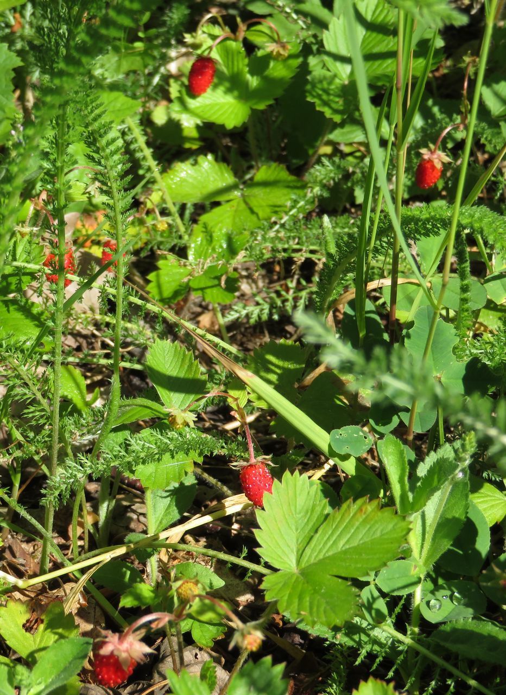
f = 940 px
**Question:** Say the depth of the red wild strawberry near (116, 657). (in centimetres) Digits only.
**Answer:** 25.4

**Question:** In this image, is the spot at (498, 117) over 70 cm away from the camera?
**Answer:** no

**Question:** Estimate the real-world distance between the serrated green leaf near (322, 548) and the leaf with holes near (350, 441). (in centimetres) Digits only.
**Answer:** 3.9

**Question:** i need the depth for the serrated green leaf near (322, 548)
(in centimetres) Digits only.
**Answer:** 26.6

**Question:** How far off is the leaf with holes near (350, 441) from whoever took this picture in centimetres? Digits only.
**Answer:** 29.1

